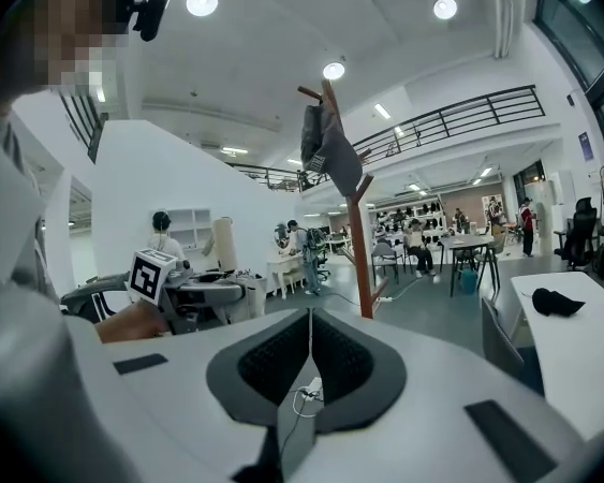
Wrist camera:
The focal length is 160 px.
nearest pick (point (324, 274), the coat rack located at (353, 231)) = the coat rack located at (353, 231)
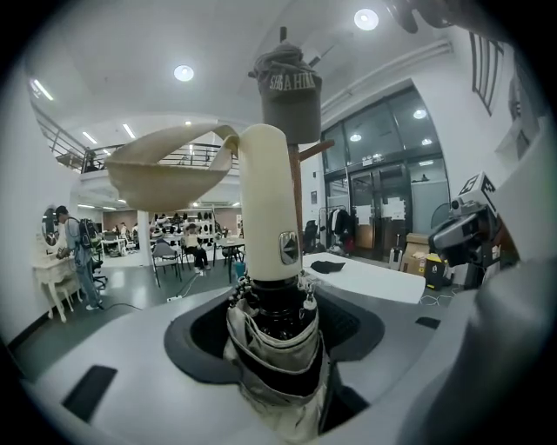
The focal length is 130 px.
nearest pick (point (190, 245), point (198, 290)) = point (198, 290)
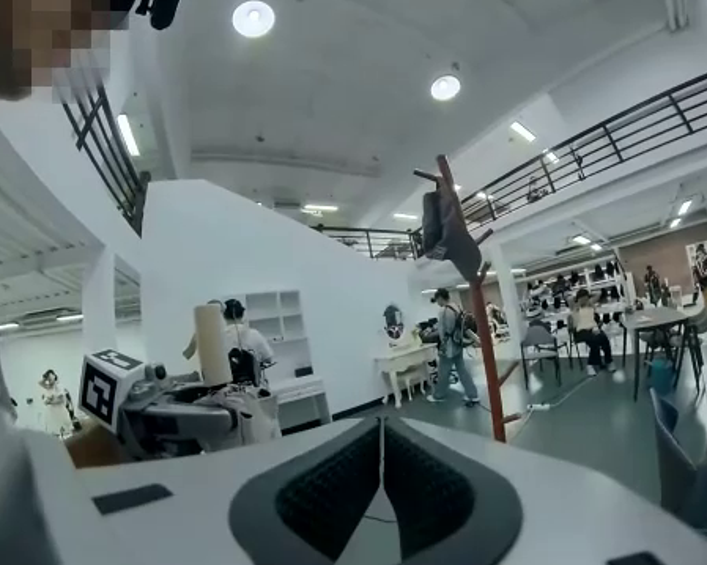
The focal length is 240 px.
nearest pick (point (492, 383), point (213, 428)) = point (213, 428)
